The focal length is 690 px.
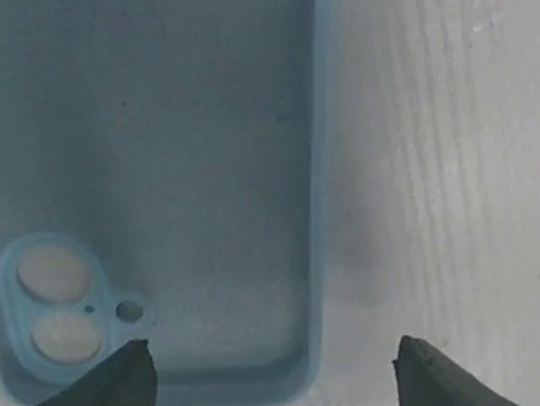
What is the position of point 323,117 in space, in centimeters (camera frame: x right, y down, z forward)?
(1.1, -1.7, 14.2)

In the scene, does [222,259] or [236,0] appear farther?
[222,259]

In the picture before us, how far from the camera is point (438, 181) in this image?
150mm

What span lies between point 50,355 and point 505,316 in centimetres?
11.1

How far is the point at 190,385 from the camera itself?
16.8 centimetres

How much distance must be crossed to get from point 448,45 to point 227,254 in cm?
6.4

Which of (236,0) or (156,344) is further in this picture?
(156,344)

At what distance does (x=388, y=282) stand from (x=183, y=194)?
52 millimetres

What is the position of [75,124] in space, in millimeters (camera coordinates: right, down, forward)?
(-39, -15, 141)

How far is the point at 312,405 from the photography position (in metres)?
0.175

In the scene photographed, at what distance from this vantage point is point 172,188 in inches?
5.81

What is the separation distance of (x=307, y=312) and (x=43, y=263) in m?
0.061

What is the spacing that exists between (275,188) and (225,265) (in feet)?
0.071

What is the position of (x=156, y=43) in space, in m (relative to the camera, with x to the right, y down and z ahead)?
(-0.021, -0.030, 0.135)

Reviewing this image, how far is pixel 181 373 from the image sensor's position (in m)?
0.167

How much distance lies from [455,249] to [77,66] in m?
0.090

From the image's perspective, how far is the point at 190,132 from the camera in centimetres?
14.2

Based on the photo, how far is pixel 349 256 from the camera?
0.157 metres

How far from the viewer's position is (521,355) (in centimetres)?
17.1

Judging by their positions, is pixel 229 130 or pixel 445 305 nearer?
pixel 229 130

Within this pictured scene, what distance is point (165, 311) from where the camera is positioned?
160 mm
